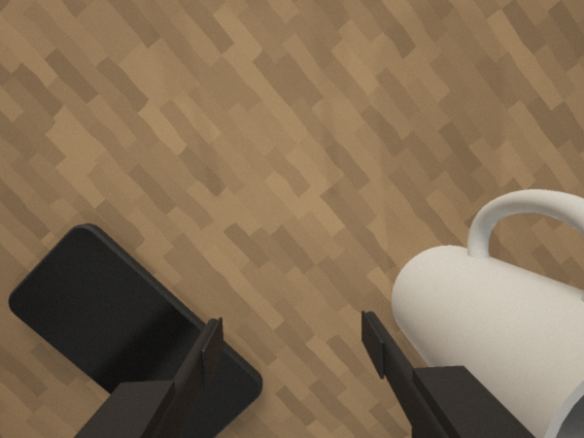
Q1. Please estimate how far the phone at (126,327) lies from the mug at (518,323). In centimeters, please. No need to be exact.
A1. about 20cm

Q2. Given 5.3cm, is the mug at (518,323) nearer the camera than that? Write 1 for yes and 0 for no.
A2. 0

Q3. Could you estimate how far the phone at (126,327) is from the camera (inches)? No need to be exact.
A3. about 7in

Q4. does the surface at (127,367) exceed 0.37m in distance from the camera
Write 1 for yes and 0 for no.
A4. 0

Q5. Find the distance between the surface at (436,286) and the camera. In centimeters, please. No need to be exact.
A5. about 15cm

